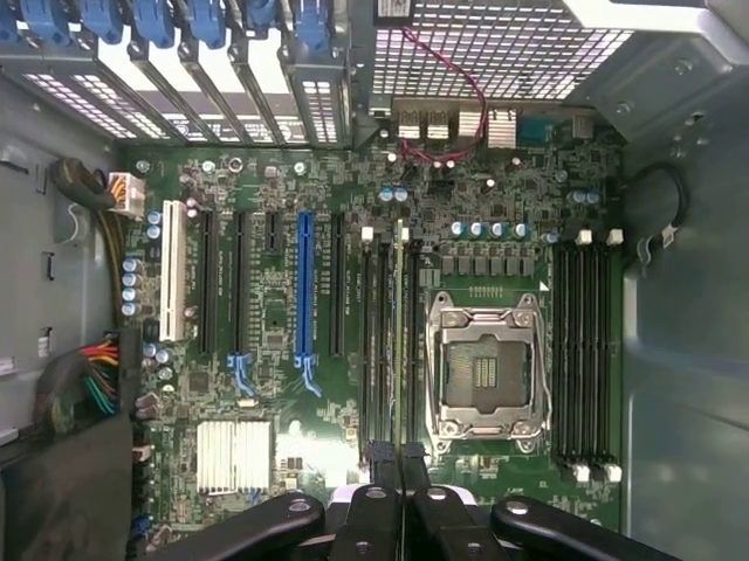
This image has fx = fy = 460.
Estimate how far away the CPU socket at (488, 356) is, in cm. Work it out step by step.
Physical size ~ 8.3 cm
Edges: (488, 307), (488, 438)
Size in the image = 438 - 307 = 131 px
Depth = focal length * physical size / size in the image = 460 * 8.3 / 131 = 29.1 cm
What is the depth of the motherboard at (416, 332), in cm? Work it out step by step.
Physical size ~ 30.4 cm
Edges: (145, 343), (619, 324)
Size in the image = sqrt((619 - 145)**2 + (343 - 324)**2) = 474 px
Depth = focal length * physical size / size in the image = 460 * 30.4 / 474 = 29.5 cm
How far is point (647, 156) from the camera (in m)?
0.27
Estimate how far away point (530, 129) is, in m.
0.29
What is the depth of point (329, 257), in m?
0.29
